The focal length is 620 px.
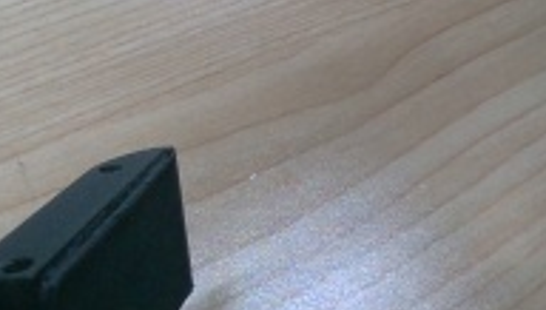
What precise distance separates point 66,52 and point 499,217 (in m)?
0.105

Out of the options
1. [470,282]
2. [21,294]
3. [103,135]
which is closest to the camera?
[21,294]

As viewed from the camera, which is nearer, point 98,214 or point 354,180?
point 98,214

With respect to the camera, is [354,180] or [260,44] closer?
[354,180]

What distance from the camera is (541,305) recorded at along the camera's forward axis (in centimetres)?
11.3

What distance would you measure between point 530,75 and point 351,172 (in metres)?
0.052

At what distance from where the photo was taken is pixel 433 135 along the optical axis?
13.7 cm

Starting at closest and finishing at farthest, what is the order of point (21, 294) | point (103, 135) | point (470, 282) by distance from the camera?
point (21, 294), point (470, 282), point (103, 135)

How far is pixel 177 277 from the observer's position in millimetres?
105

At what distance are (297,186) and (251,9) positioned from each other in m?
0.051

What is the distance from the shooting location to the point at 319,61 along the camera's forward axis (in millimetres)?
150

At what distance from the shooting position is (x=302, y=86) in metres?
0.147

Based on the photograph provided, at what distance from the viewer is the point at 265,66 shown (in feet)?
0.493

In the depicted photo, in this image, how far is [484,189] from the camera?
0.421ft

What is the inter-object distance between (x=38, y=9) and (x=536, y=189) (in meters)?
0.124

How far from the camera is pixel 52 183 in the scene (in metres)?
0.137

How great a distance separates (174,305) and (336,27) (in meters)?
0.080

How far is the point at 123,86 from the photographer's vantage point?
15.0 centimetres

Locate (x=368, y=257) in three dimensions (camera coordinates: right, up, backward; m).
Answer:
(0.019, -0.021, -0.122)

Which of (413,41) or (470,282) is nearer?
(470,282)

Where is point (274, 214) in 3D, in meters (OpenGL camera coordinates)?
(0.001, -0.012, -0.129)

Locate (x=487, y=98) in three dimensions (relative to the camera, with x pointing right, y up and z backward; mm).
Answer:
(51, 14, -141)
